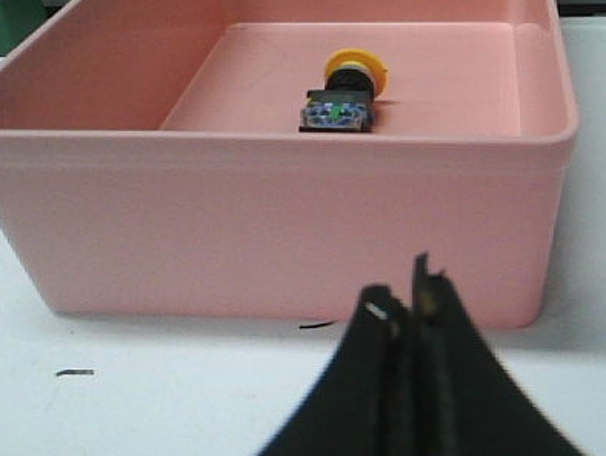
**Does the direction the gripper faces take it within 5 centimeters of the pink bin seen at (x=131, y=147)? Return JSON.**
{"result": false}

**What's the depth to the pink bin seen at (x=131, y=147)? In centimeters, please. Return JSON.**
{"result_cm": 27.6}

